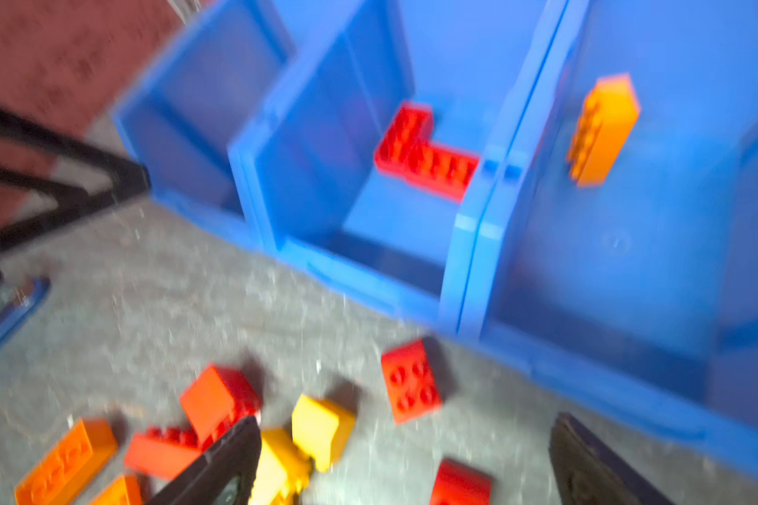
**Question:** Quick check: is the end effector to the right of the red lego at (413, 394)?
A. No
B. Yes
**Answer:** A

**Question:** To move the yellow lego at (611, 107) onto the spot where the red lego at (413, 394) is, which way and how far in camera left/right, up/down and forward/back?
A. left: 12.4 centimetres, down: 17.3 centimetres, forward: 0.9 centimetres
B. left: 12.4 centimetres, up: 17.3 centimetres, forward: 0.9 centimetres
C. right: 12.4 centimetres, down: 17.3 centimetres, forward: 0.9 centimetres
D. right: 12.4 centimetres, up: 17.3 centimetres, forward: 0.9 centimetres
**Answer:** A

**Question:** Would the orange brick at (80, 454) need to move right to be level horizontally with the gripper, the gripper staying put?
A. Yes
B. No
**Answer:** A

**Question:** As seen in the frame, should the yellow lego at (611, 107) be carried up or down to reach the orange brick at (80, 454)?
A. up
B. down
**Answer:** B

